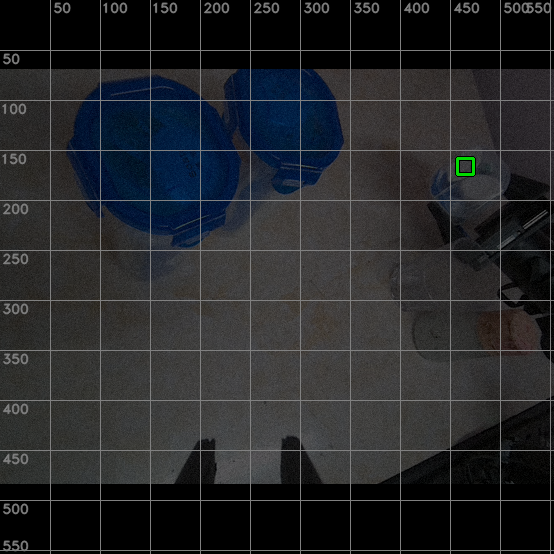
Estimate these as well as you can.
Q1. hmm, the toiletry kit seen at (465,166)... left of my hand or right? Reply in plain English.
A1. Looks like right.

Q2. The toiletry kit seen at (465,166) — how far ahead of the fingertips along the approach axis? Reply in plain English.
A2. The toiletry kit seen at (465,166): 0.280 m.

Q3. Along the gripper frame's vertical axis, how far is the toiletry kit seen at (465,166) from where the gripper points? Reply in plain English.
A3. Target offset 0.069 m up.

